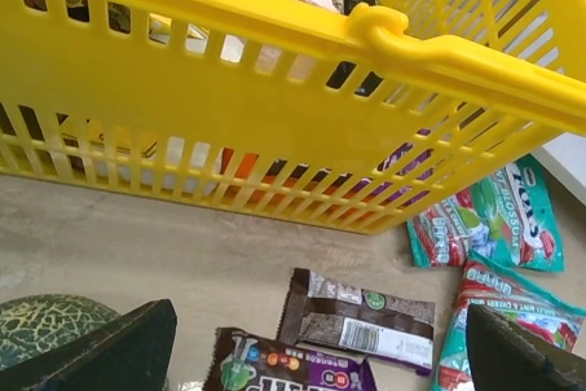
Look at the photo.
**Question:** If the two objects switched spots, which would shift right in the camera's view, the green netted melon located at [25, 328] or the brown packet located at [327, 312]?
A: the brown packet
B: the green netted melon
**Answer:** B

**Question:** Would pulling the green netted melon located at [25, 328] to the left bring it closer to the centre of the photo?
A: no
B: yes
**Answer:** A

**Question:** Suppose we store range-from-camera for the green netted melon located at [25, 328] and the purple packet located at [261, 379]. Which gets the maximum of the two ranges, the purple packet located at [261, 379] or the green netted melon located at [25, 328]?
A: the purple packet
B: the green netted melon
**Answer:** A

